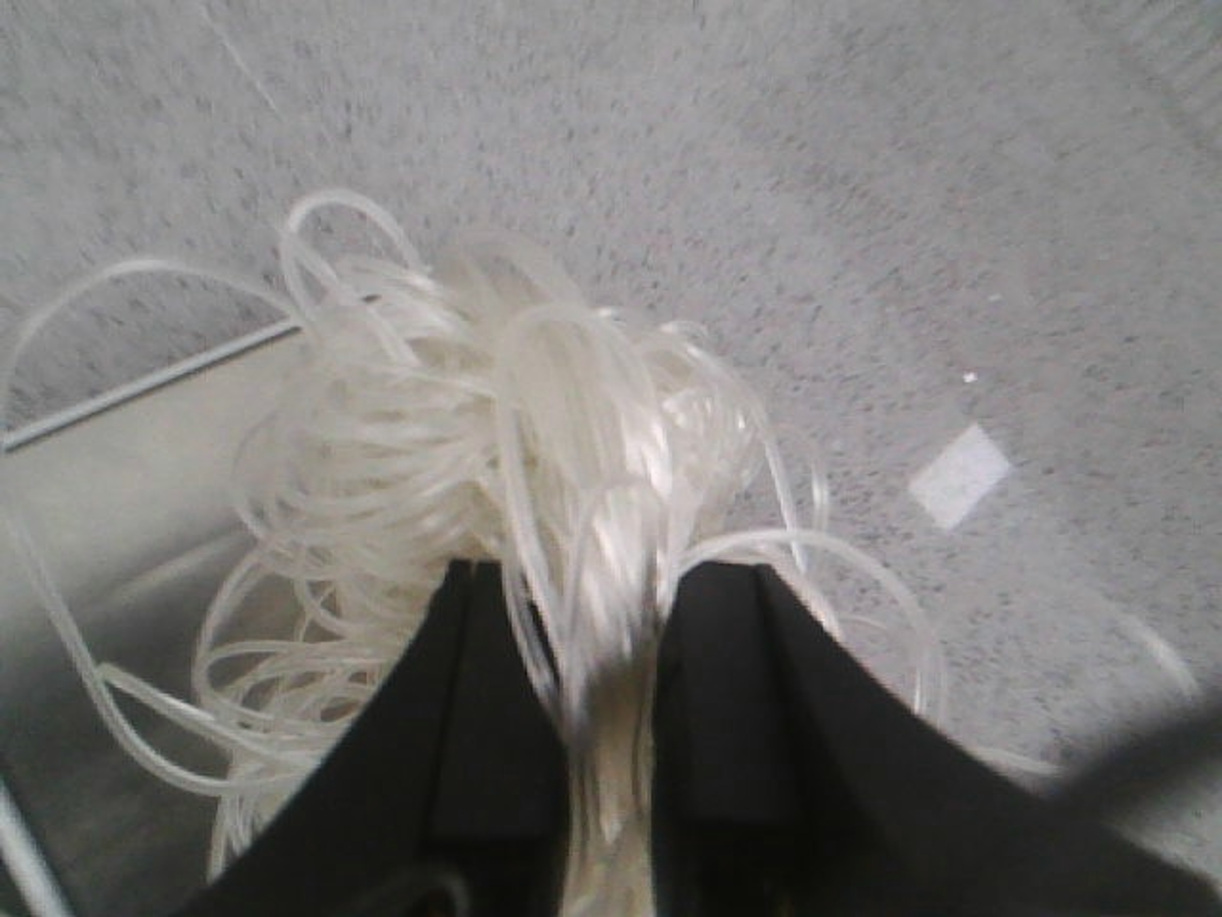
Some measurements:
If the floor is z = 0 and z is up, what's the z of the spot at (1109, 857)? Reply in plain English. It's 20 cm up.
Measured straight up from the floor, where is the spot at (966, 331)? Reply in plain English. Its height is 0 cm.
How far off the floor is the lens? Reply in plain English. It's 25 cm up.
